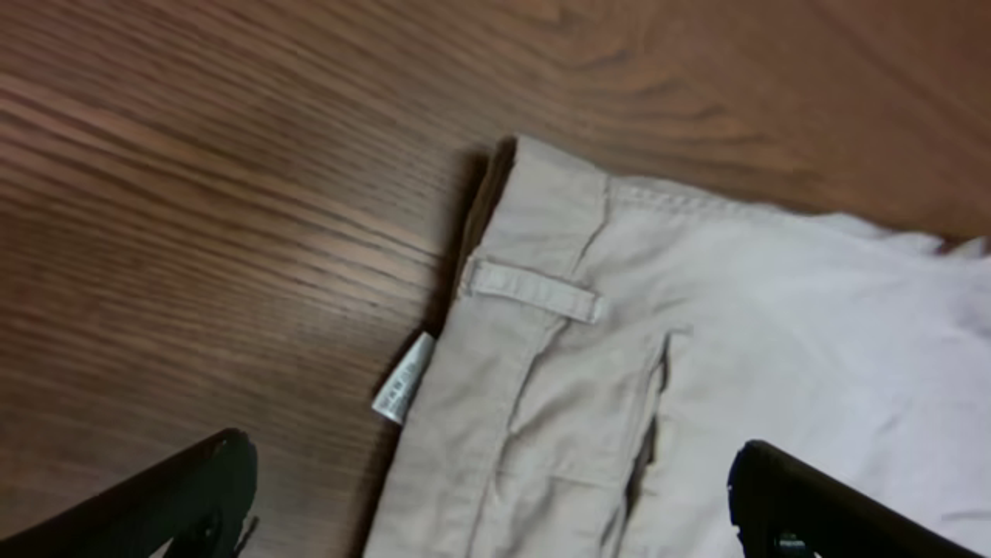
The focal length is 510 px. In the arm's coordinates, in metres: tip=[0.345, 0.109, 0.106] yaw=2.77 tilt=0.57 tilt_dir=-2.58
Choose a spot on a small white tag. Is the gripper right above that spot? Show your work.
Small white tag: pixel (394, 397)
Going straight down, the gripper lands at: (395, 363)
Gap right in the picture ≈ 0.000 m
Gap up in the picture ≈ -0.014 m
Picture right, in the arm's axes = (cos(yaw), sin(yaw)) = (cos(2.77), sin(2.77)) = (-0.932, 0.363)
Picture up, in the arm's axes = (-sin(yaw), cos(yaw)) = (-0.363, -0.932)
Move = gap right × picture right + gap up × picture up = 0.000 × (-0.932, 0.363) + (-0.014) × (-0.363, -0.932) = (0.005, 0.013) m
Target = tip + move = (0.345, 0.109) + (0.005, 0.013) = (0.350, 0.122) m
Length of the move = √(0.005² + 0.013²) = 0.014 m
Lined up (within 0.02 m)? 0.014 < 0.02, so yes
